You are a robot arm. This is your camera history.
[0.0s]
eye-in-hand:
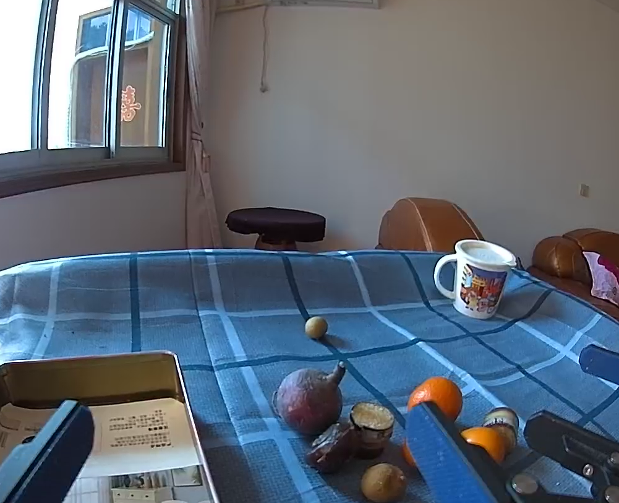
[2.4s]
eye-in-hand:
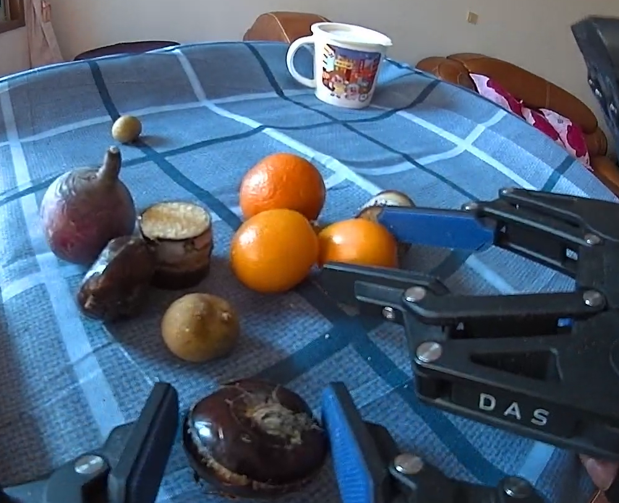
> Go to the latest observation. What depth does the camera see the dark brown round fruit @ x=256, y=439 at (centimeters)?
9.0 cm
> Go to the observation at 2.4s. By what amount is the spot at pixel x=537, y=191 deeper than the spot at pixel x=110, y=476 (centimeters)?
10.3 cm
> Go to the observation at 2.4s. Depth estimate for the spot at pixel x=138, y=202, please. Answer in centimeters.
21.5 cm
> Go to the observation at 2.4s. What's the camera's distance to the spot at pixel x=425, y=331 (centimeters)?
11.2 cm
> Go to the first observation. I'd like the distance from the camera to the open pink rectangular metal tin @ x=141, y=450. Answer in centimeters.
21.5 cm
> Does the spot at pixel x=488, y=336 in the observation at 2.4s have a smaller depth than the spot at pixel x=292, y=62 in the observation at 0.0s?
yes
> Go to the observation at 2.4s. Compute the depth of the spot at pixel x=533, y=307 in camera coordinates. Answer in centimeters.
10.1 cm
